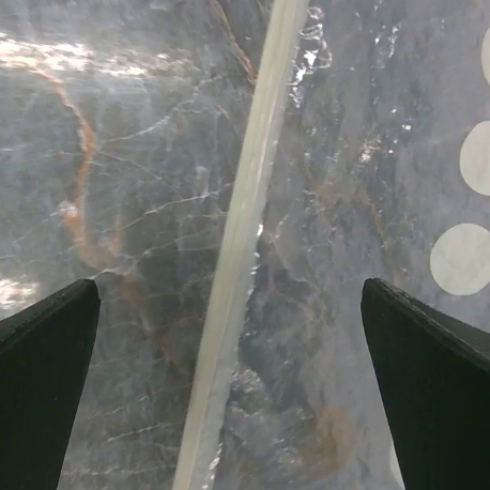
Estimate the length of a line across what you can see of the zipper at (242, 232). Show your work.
Actual span ≈ 1.3 cm
Endpoints: (225, 229), (259, 236)
Span in the image = sqrt((259 - 225)^2 + (236 - 229)^2) = 35 px
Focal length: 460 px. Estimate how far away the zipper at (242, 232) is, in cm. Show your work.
Depth = focal length * actual span / span in the image = 460 * 1.3 / 35 = 17.1 cm
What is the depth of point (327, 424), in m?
0.185
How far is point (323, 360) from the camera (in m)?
0.182
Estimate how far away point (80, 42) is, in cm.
15.2
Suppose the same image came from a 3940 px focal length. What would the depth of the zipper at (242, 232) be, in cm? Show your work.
Depth = focal length * actual span / span in the image = 3940 * 1.3 / 35 = 146.3 cm
